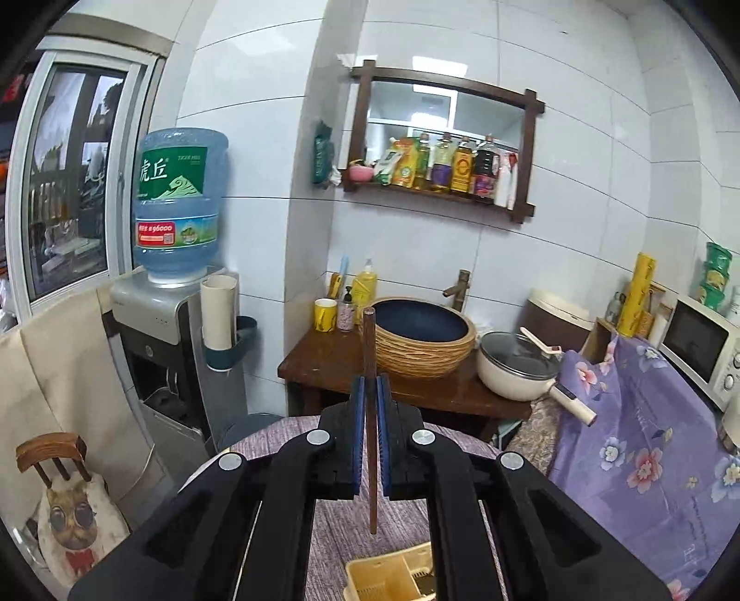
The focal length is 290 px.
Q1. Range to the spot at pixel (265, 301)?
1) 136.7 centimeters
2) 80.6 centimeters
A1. 2

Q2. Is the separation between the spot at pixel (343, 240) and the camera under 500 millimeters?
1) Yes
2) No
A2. 2

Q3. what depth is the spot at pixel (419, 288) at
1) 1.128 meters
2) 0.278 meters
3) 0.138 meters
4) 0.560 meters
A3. 1

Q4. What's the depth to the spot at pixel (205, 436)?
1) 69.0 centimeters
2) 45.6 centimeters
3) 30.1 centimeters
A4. 1

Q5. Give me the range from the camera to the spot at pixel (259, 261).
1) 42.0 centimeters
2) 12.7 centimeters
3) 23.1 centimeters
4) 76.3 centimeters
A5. 4

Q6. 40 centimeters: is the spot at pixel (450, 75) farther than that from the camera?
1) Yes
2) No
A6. 1

